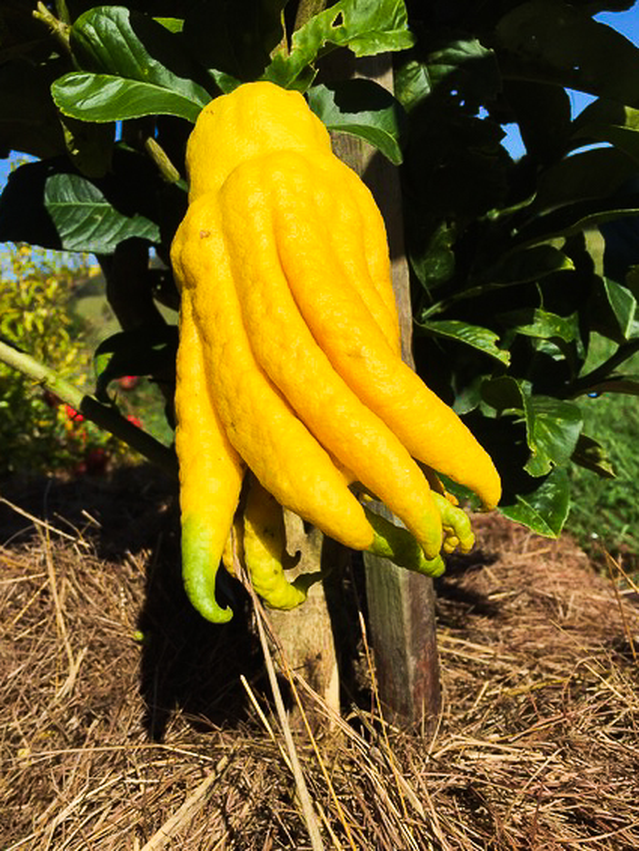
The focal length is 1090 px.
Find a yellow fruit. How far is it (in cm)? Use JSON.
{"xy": [310, 361], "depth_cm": 38.1}
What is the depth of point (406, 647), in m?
0.624
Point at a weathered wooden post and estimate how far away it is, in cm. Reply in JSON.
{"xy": [384, 579], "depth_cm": 62.1}
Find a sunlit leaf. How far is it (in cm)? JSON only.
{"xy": [361, 113], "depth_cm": 48.4}
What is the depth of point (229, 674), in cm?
71.0
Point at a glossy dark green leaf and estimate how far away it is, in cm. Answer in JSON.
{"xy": [128, 69], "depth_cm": 45.6}
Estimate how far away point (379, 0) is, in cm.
46.1
